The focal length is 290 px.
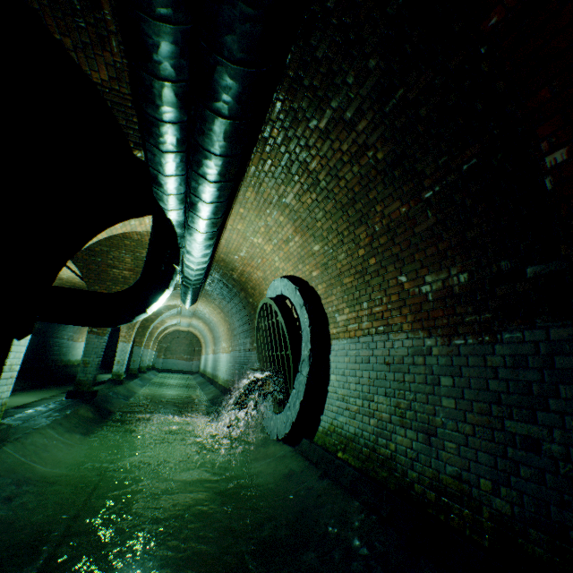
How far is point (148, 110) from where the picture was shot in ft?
9.66

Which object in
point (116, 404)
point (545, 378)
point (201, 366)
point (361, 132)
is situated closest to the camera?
point (545, 378)

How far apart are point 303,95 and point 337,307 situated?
9.75ft

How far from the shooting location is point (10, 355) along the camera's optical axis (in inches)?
158

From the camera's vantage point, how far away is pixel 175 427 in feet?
26.0

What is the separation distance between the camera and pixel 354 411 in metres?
3.89

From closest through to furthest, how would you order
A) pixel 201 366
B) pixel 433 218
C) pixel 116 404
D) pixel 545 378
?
pixel 545 378 → pixel 433 218 → pixel 116 404 → pixel 201 366

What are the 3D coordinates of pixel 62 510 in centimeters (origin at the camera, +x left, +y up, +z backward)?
(246, -246, -314)

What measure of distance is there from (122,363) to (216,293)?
18.0ft

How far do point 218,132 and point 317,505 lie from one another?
13.9 feet

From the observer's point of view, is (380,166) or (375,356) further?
(375,356)

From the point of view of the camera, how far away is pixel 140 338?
17.8m

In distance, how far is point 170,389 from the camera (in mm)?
17422

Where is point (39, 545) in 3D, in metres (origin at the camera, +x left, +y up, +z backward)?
(2.21, -2.32, -2.57)

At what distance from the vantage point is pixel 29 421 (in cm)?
533

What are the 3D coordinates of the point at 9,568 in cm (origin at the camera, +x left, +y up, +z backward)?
(219, -223, -226)

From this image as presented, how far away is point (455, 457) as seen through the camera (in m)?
2.46

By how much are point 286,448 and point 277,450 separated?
0.22 m

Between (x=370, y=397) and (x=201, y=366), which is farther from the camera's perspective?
(x=201, y=366)

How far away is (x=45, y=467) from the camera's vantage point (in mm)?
4020

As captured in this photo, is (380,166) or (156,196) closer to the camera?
(380,166)

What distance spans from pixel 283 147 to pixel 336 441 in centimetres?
427

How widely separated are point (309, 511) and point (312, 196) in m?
4.15
